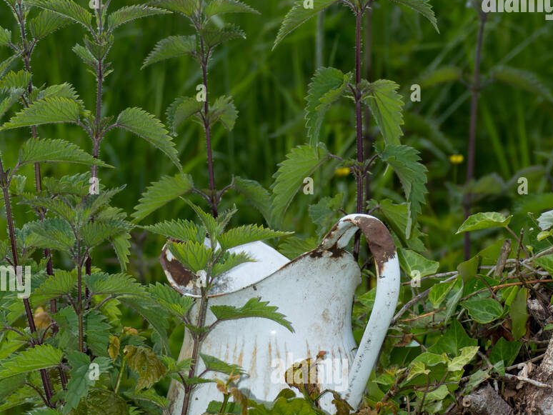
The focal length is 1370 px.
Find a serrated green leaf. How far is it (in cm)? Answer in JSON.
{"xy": [295, 174], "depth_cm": 135.1}
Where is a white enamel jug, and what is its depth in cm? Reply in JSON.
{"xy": [303, 308], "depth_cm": 127.2}
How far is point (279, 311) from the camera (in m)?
1.27
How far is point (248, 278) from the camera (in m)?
1.27
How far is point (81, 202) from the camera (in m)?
1.20
